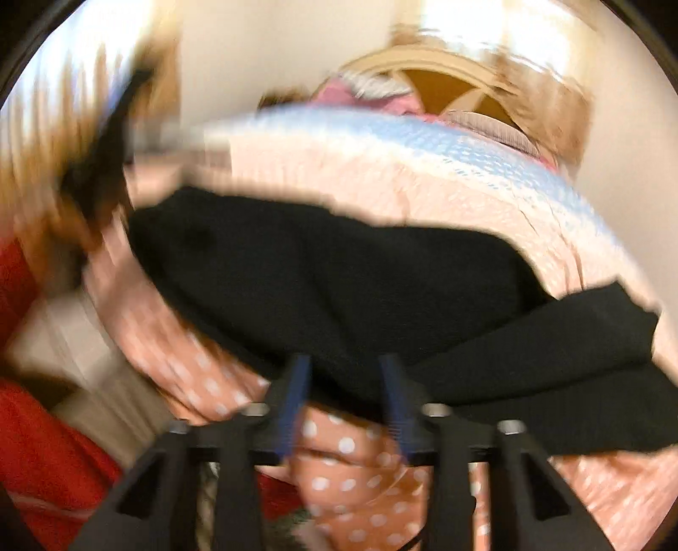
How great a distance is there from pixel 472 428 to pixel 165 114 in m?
1.886

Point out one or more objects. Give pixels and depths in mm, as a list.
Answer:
- pants (339,288): 151 mm
- dotted bedspread (360,462): 107 mm

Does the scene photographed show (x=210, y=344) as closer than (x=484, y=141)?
Yes

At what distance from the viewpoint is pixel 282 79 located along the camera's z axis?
1.543 m

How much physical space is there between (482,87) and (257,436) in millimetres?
1944

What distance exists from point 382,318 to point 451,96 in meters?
1.838

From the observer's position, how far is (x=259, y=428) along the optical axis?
0.226ft

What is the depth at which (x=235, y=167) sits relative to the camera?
0.384 meters

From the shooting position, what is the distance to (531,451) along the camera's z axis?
0.050m

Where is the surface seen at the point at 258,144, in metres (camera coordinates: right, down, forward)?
(-0.185, -0.327, 0.490)

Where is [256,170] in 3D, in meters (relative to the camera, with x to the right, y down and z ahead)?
(-0.137, -0.195, 0.372)

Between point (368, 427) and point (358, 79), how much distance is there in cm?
156.5

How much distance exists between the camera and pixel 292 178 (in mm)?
350

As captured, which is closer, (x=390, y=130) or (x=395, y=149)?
(x=395, y=149)

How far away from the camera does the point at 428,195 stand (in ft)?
1.009

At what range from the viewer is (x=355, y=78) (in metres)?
1.089

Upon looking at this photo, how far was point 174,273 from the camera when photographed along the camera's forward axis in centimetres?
16.1

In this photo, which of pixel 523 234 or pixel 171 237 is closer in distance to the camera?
pixel 171 237
